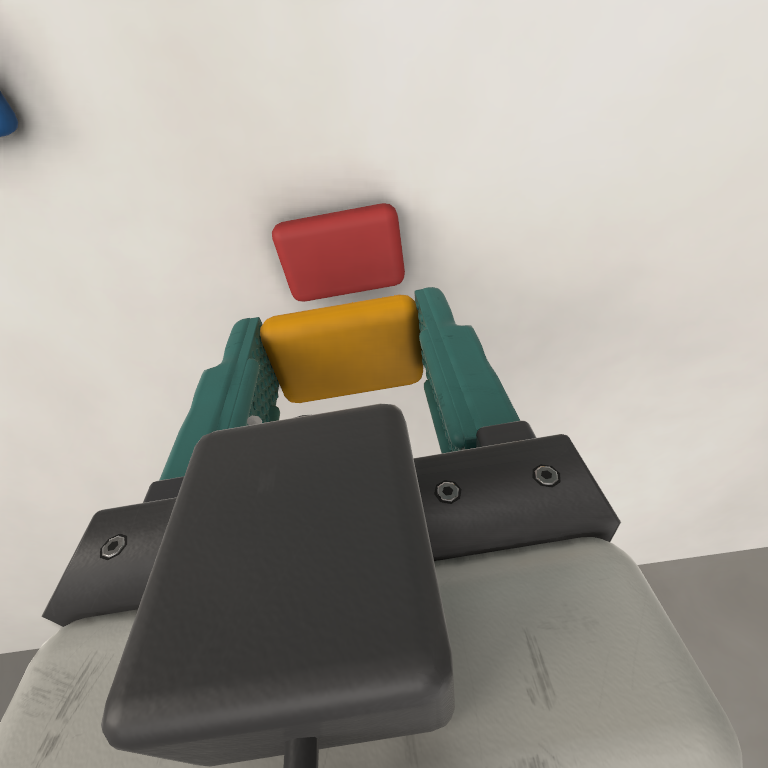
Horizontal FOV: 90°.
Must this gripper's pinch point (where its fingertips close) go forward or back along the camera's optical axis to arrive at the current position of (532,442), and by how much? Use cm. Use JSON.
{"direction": "back", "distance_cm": 8.2}

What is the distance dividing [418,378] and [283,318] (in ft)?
0.19

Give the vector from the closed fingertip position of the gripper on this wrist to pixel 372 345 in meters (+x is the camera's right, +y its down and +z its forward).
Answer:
(0.012, 0.006, -0.012)

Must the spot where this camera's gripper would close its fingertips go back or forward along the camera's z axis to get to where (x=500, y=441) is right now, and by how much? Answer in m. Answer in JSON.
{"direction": "back", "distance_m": 0.070}

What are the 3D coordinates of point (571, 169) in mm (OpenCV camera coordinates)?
(87, -100, 179)

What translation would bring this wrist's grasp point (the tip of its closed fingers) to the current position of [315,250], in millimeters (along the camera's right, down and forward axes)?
(-16, -42, 24)

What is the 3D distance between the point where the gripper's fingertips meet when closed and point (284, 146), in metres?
0.09

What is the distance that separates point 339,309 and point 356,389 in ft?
0.11

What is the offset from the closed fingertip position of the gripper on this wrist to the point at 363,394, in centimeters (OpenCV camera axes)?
(0.2, 2.8, 10.6)

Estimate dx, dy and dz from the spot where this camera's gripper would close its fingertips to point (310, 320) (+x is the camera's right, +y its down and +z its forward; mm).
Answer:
(-10, -2, -18)

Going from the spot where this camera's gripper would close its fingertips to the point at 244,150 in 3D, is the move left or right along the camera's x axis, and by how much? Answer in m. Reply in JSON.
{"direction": "left", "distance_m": 0.043}

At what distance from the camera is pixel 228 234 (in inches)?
7.34

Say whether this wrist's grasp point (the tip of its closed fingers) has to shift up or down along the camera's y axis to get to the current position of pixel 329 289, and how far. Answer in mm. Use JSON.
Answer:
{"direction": "up", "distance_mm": 27}

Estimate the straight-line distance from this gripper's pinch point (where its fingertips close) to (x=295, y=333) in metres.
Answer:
0.02

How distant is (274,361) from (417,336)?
0.06 m

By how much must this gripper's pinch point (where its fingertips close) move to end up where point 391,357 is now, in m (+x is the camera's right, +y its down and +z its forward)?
(0.019, 0.010, -0.007)

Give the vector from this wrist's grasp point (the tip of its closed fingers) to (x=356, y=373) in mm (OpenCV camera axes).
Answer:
(5, 17, -4)

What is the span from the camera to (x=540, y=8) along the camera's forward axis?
0.14 m

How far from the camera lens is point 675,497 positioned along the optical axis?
38.5cm

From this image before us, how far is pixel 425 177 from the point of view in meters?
0.18
